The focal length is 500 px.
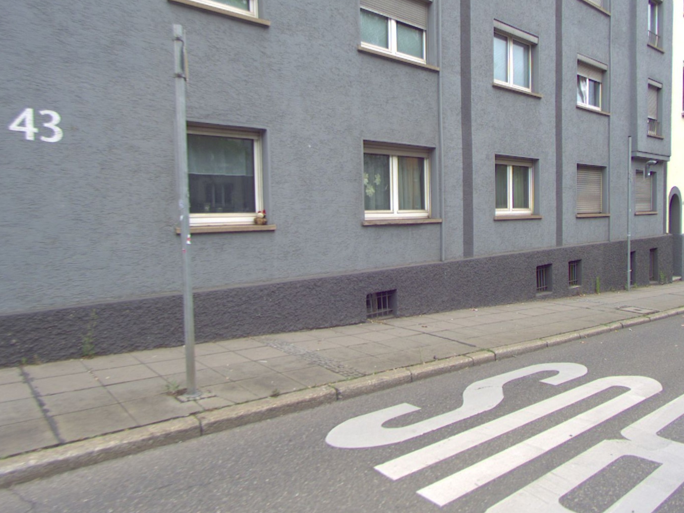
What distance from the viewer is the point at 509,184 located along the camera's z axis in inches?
428

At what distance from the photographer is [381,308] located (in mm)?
8359

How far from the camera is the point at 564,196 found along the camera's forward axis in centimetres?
1199

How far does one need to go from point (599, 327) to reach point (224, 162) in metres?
6.50

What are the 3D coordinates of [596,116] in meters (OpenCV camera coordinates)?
(6.67, -3.51, 12.92)

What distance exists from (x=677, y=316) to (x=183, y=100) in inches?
413

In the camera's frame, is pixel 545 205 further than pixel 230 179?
Yes

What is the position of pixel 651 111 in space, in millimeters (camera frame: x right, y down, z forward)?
(9639, -4341, 15332)

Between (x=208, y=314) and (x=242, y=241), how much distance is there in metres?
0.99

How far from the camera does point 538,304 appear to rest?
33.6 ft

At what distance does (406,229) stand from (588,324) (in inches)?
133

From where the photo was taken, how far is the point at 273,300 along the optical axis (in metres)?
6.80

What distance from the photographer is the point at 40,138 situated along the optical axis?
16.6 ft

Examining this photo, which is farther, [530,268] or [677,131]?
[677,131]

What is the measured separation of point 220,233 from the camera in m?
6.33

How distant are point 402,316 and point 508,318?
1842 millimetres

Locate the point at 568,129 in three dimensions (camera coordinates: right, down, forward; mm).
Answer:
(5527, -2985, 12073)

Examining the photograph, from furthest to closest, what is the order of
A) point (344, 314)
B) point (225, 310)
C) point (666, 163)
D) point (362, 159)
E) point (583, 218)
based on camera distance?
point (666, 163) → point (583, 218) → point (362, 159) → point (344, 314) → point (225, 310)

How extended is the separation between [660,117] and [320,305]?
46.0 feet

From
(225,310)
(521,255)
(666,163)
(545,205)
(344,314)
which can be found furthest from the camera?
(666,163)

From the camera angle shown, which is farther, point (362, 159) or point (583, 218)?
point (583, 218)

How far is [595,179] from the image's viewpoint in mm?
13365

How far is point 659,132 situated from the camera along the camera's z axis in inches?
598
